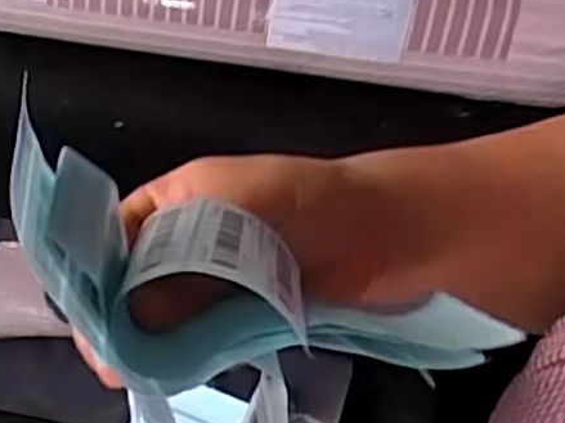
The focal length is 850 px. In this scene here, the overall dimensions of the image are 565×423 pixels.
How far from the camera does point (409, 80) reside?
70.5 cm

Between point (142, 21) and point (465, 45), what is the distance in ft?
0.783

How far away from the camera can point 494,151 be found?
0.397 metres

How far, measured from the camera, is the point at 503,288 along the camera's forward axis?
1.227ft

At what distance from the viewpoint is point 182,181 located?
33.3 cm

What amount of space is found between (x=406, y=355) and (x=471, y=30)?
1.461ft

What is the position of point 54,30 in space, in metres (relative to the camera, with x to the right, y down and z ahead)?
(-0.186, -0.148, 0.696)

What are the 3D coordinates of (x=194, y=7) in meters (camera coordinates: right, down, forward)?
(-0.070, -0.157, 0.683)

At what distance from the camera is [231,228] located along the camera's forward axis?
0.931ft

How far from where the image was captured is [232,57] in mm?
695

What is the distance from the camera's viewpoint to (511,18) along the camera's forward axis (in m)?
0.668

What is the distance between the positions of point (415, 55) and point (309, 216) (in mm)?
384

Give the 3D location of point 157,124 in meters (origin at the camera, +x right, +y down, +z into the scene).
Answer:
(-0.109, -0.075, 0.745)

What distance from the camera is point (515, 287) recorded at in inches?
14.77

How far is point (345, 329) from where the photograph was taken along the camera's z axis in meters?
0.267
